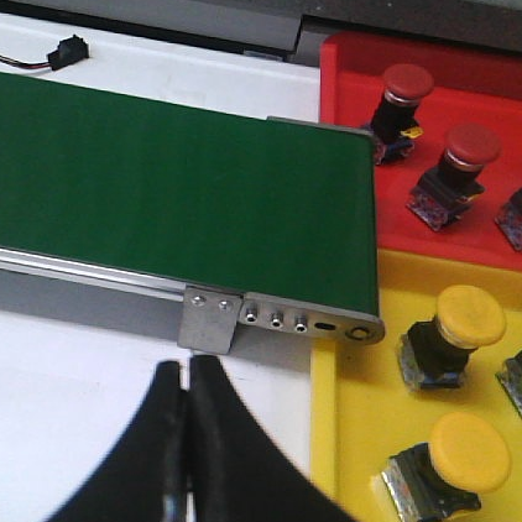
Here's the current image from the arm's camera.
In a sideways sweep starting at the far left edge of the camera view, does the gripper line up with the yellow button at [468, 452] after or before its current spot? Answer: After.
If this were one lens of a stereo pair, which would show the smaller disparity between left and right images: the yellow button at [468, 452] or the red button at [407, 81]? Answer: The red button.
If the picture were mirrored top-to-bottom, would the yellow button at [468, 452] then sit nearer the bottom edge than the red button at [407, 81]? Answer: No.
